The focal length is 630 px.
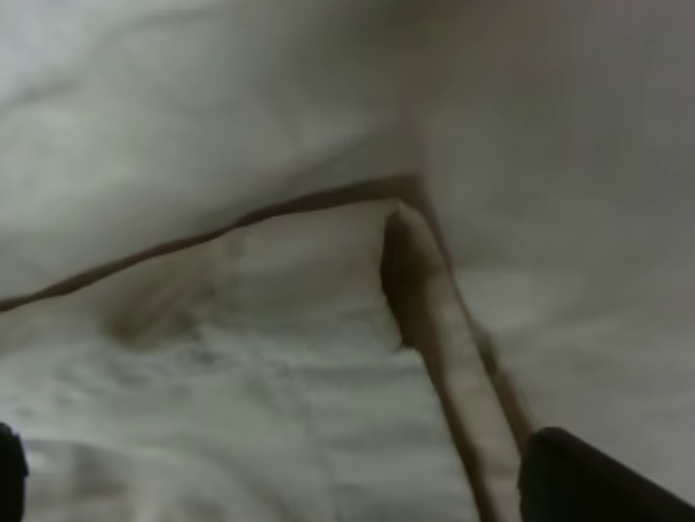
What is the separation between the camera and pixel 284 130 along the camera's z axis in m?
0.124

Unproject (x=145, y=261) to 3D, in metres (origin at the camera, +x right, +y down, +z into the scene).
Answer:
(-0.045, 0.000, 0.135)

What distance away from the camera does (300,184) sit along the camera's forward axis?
0.126m

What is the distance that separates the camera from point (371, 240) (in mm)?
124

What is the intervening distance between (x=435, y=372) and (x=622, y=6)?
0.076 m

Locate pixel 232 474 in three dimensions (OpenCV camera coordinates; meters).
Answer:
(-0.027, 0.050, 0.148)

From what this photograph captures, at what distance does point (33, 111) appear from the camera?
0.426ft

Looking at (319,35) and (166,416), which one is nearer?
(319,35)

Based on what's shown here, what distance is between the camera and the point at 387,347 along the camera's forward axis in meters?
0.132

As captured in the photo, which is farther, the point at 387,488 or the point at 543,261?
the point at 387,488

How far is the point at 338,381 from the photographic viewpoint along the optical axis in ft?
0.447

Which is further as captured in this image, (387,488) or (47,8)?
(387,488)

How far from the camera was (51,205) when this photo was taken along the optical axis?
0.447 ft

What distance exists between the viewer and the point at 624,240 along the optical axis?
0.121 metres

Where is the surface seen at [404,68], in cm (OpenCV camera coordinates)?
(1.0, -3.6, 11.7)

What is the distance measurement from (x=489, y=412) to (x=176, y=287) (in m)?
0.071

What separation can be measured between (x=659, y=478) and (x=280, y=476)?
0.258ft

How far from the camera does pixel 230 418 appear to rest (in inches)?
5.56

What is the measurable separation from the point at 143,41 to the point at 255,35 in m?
0.024

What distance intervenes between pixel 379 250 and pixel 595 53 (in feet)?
0.168
